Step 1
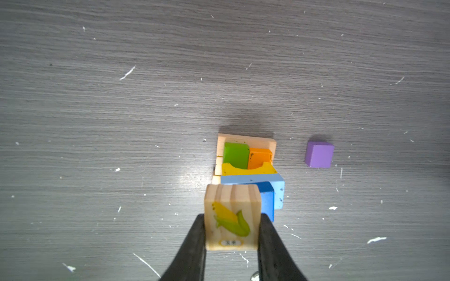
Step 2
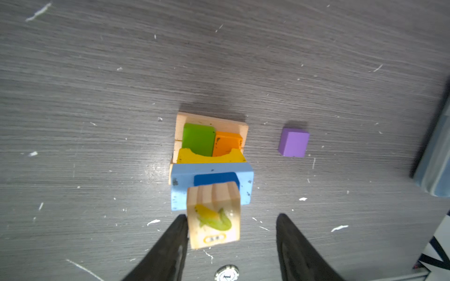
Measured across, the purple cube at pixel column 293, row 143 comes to 3 centimeters.
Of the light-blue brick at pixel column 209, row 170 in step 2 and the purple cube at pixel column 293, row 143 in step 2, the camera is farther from the purple cube.
